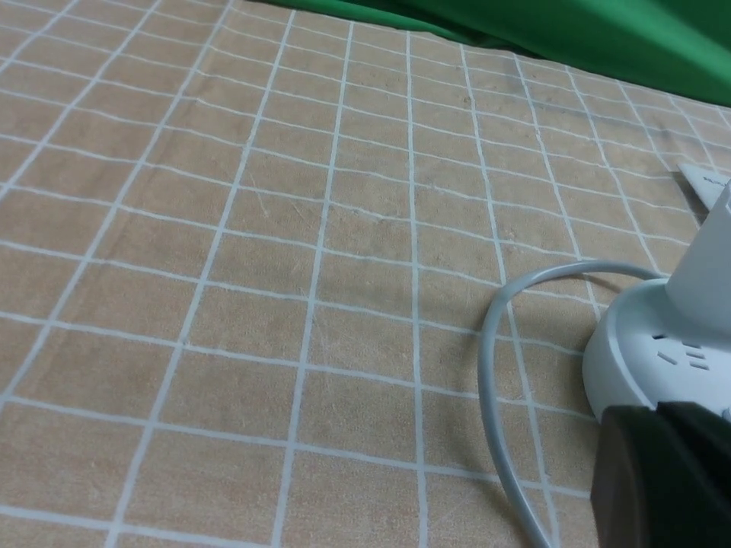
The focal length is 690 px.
[request] Let me know how far beyond the spot at [71, 480] the spot at [681, 52] sits along the viewing direction. (in centimetres) Number only.
[reply] 34.9
[request] Let me know how far beyond the spot at [64, 188] the spot at [699, 87] sits along the viewing direction. (in centimetres) Number only.
[reply] 25.0
[request] Let me know how far beyond the spot at [81, 335] the spot at [75, 64] sits along the viewing direction. (in centimetres) Number only.
[reply] 16.6
[request] Give me the range from the camera to the spot at [96, 284]. (in centimetres) Number only.
[reply] 29.6
